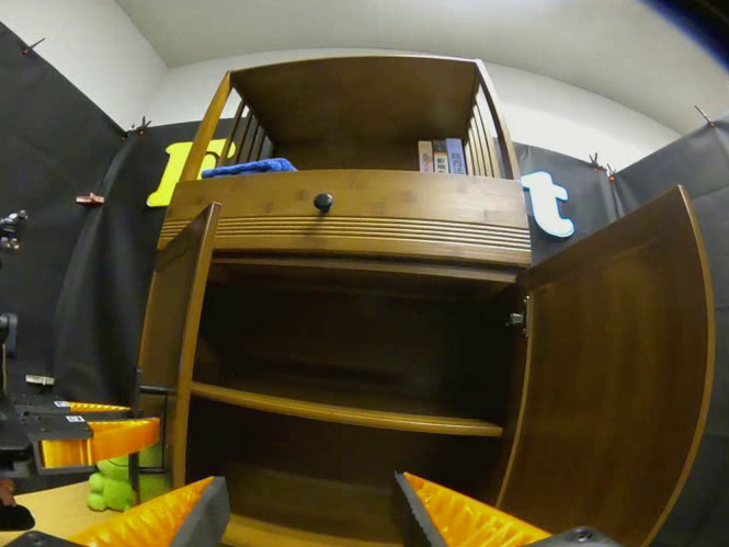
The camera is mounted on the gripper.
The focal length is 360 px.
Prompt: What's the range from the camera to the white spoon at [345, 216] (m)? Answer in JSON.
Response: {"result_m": null}

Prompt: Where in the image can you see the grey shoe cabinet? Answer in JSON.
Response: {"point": null}

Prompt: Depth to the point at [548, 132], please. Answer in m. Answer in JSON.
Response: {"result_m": 1.311}

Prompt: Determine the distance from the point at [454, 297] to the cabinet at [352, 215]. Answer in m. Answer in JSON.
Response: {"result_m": 0.294}

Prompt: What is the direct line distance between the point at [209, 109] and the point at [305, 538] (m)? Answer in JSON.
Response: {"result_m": 1.024}

